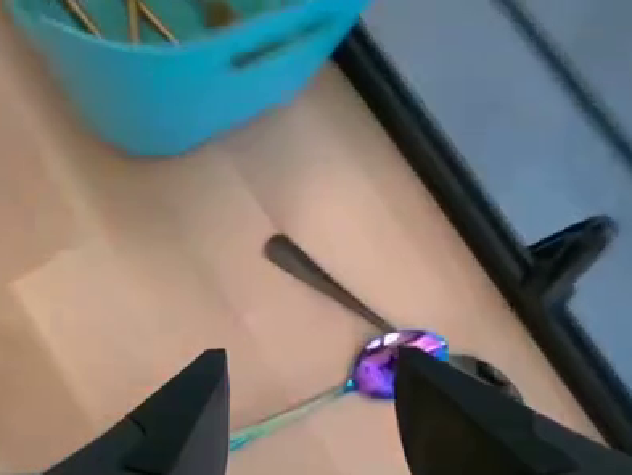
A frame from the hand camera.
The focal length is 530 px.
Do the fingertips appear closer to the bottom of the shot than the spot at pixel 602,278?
yes

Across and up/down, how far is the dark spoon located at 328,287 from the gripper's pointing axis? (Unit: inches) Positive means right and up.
(1.3, -2.0)

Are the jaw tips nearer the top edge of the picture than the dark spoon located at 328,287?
no

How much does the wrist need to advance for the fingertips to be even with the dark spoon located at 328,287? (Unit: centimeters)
19.4

